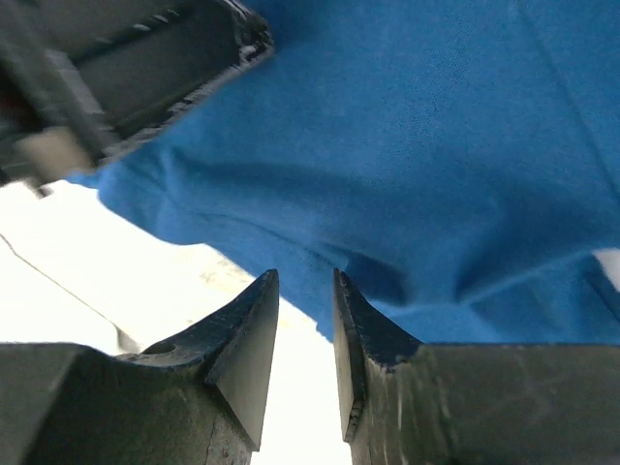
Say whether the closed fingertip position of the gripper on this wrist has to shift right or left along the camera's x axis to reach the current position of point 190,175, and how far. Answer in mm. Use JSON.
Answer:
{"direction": "left", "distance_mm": 54}

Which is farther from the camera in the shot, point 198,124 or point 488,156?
point 198,124

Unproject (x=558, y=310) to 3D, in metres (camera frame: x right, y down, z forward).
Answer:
(0.085, 0.028, 0.133)

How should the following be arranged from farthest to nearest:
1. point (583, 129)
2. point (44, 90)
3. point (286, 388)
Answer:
point (286, 388), point (583, 129), point (44, 90)

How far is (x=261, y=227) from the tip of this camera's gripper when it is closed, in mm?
42

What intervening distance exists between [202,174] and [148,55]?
76 millimetres

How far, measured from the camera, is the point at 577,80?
10.4 cm

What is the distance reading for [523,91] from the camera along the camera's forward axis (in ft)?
0.367

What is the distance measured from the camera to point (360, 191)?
150 mm

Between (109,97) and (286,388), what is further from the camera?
(286,388)

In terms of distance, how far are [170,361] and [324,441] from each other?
0.226 meters

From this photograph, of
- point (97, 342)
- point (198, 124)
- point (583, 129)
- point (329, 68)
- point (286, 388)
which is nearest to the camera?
point (583, 129)

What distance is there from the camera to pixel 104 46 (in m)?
0.094

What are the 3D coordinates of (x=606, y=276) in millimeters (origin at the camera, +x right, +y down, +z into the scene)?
(98, 16, 127)

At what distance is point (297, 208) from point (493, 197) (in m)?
0.076

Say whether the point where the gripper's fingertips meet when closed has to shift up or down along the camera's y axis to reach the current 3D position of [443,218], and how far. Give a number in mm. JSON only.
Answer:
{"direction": "up", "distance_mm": 23}

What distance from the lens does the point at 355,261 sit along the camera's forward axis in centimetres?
16.4

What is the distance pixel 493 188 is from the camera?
12.9 cm

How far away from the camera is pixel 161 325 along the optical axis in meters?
0.291

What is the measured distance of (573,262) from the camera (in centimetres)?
12.7

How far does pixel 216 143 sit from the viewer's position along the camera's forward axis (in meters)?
0.171

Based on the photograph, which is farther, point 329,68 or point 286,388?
point 286,388

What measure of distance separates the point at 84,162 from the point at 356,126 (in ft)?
0.297

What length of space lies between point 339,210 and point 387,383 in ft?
0.373

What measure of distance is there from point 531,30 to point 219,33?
3.66 inches

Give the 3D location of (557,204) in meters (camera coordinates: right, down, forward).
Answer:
(0.076, -0.008, 0.120)

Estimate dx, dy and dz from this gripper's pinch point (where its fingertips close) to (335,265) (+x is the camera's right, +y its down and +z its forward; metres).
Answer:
(0.013, -0.003, 0.022)
